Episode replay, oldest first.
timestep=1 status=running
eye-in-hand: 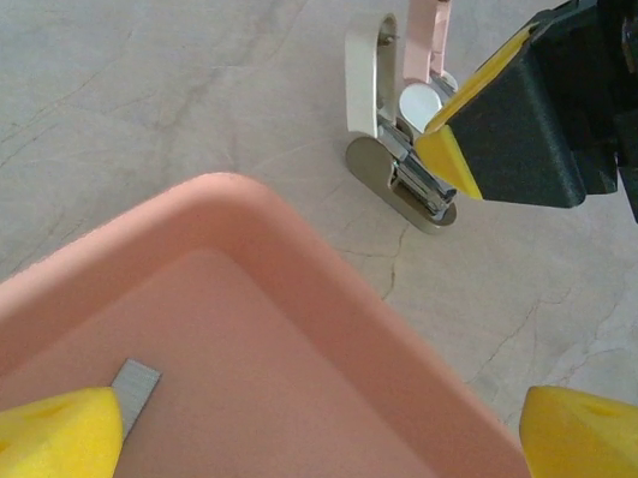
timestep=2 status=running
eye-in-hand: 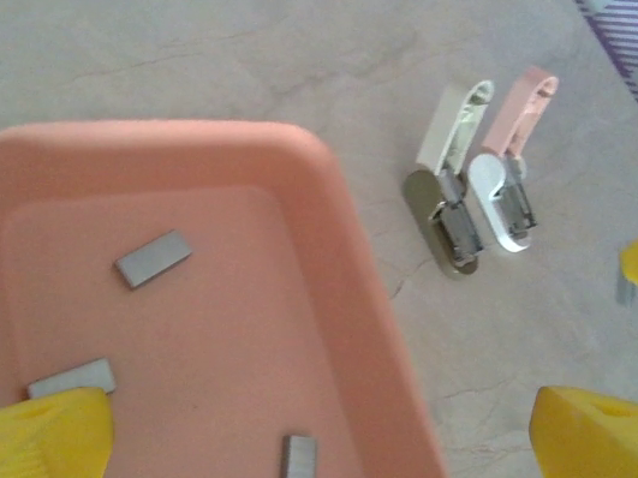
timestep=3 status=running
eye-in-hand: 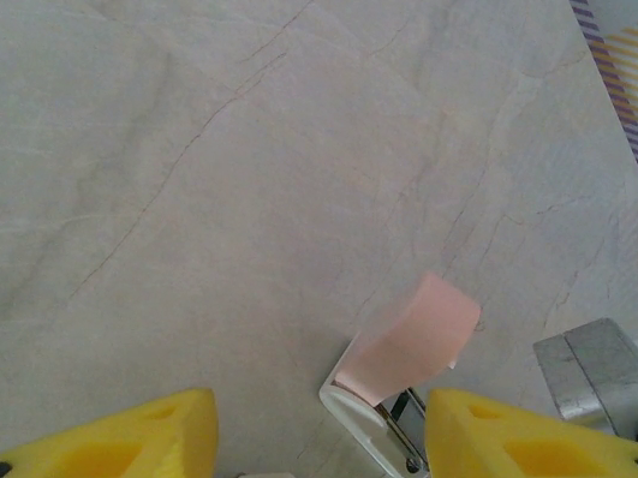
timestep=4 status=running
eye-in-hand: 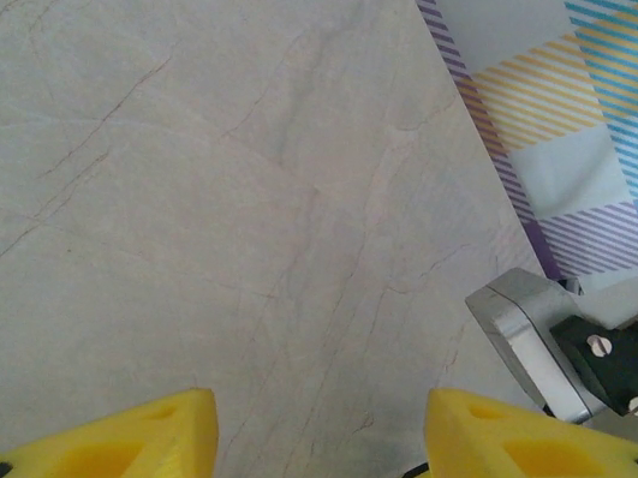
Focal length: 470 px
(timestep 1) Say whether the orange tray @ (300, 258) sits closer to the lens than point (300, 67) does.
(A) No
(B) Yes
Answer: B
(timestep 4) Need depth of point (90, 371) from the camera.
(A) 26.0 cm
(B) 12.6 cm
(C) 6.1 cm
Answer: B
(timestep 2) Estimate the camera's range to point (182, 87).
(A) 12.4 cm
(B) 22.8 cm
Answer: B
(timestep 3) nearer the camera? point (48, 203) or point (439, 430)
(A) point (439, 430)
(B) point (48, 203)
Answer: A
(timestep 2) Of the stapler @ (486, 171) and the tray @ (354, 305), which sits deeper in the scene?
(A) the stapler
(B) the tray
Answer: A
